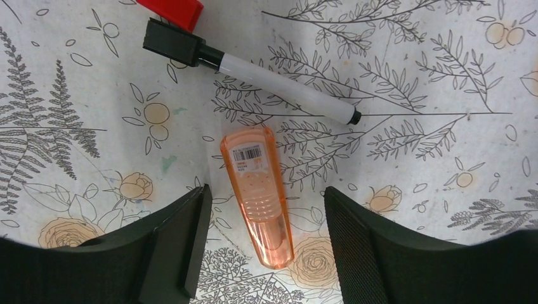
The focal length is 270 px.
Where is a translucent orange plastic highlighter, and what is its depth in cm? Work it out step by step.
Pixel: (247, 145)
Edges: (238, 203), (284, 194)
Span in pixels = √((284 - 238)² + (203 - 194)²) = 47 px
Physical span ≈ 2.4 cm
Depth = focal length · physical span / span in pixels = 270 · 2.4 / 47 = 13.8 cm
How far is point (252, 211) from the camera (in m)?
0.142
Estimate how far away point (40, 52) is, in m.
0.126
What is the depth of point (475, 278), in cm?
4.4
